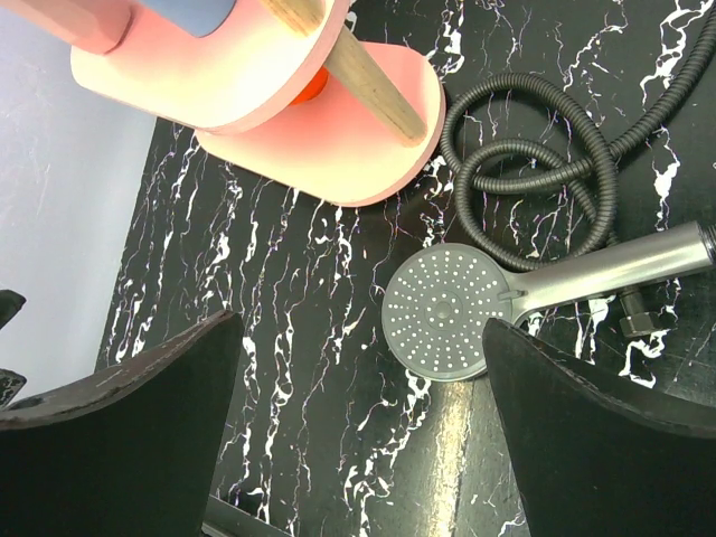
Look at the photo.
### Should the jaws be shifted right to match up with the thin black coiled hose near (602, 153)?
yes

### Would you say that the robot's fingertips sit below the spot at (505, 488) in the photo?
No.

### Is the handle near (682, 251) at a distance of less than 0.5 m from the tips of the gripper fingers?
yes

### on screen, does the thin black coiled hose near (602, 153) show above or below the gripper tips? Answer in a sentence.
In the photo, the thin black coiled hose near (602, 153) is above the gripper tips.

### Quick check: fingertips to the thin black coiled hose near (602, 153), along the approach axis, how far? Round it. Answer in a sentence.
The axial distance from the jaws to the thin black coiled hose near (602, 153) is 19 cm.

